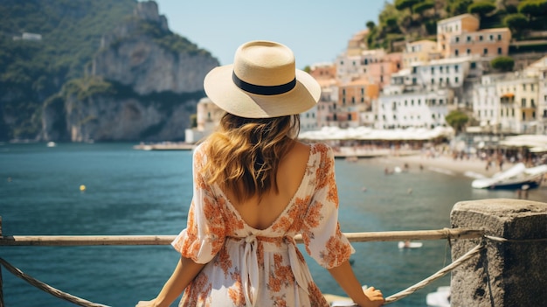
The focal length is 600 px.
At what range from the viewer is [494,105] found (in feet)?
171

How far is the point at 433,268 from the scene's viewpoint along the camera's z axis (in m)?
15.6

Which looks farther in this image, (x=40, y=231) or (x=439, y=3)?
(x=439, y=3)

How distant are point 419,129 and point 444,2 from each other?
82.3 ft

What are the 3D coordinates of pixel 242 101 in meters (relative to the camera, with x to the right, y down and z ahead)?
(-0.09, -0.16, 1.80)

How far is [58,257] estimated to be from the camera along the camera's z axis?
63.1ft

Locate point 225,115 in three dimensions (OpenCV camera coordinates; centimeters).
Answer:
(-15, -12, 185)

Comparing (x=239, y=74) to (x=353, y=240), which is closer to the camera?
(x=239, y=74)

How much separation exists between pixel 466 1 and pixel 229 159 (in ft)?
238

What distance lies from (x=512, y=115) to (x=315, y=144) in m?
51.6

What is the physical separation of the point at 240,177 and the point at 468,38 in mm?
64391

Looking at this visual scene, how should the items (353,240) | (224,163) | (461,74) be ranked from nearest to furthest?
(224,163) → (353,240) → (461,74)

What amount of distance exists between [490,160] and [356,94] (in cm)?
2840

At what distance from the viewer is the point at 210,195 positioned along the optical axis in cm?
181

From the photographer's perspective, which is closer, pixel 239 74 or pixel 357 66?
pixel 239 74

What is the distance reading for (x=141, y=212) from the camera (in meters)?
29.0

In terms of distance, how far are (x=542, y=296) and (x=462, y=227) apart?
0.42 meters

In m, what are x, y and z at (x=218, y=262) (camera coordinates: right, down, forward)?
(-0.17, 0.34, 1.86)

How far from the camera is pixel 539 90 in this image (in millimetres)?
46844

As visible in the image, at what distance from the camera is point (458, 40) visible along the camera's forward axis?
204 ft

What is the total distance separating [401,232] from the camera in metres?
2.48

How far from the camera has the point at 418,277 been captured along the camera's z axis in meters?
15.1

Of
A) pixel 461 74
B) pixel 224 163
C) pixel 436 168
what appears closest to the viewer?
pixel 224 163
